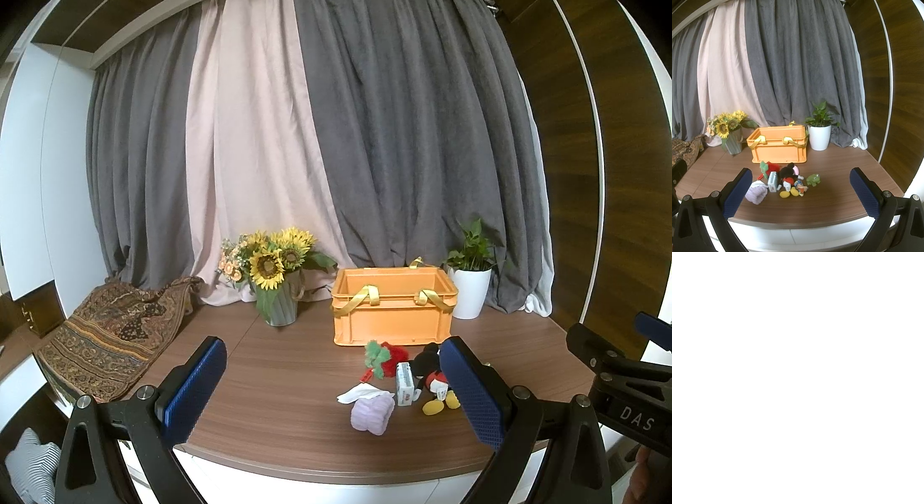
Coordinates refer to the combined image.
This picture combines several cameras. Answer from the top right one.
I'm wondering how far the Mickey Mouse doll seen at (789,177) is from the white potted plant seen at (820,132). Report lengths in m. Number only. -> 0.316
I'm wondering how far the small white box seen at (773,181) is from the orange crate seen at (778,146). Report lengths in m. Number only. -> 0.186
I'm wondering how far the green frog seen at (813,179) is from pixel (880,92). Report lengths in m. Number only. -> 0.514
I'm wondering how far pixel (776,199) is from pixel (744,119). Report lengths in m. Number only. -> 0.545
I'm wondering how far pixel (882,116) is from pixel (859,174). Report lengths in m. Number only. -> 0.545
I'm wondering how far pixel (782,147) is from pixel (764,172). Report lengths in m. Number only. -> 0.145
